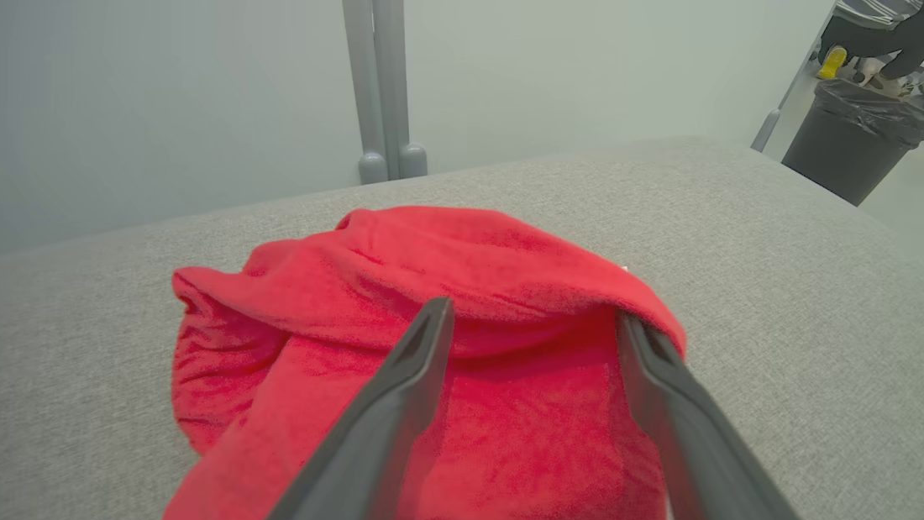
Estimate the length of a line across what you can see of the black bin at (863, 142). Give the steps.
True size ≈ 23.9 cm
Endpoints: (809, 112), (897, 162)
Size in pixels = sqrt((897 - 809)^2 + (162 - 112)^2) = 101 px
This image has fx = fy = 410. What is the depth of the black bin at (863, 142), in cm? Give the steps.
Depth = focal length * true size / size in pixels = 410 * 23.9 / 101 = 97.0 cm
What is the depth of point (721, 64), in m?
0.849
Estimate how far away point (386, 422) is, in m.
0.070
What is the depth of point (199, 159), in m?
0.494
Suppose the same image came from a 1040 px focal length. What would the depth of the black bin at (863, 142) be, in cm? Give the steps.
Depth = focal length * true size / size in pixels = 1040 * 23.9 / 101 = 246.1 cm
